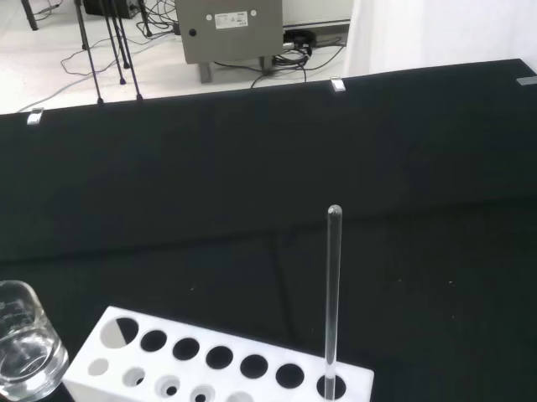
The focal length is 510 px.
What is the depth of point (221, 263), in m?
0.586
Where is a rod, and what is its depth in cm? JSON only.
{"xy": [334, 218], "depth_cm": 28.5}
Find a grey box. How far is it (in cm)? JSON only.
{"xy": [252, 37], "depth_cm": 224.9}
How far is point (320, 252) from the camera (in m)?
0.592
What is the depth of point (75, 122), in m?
0.818
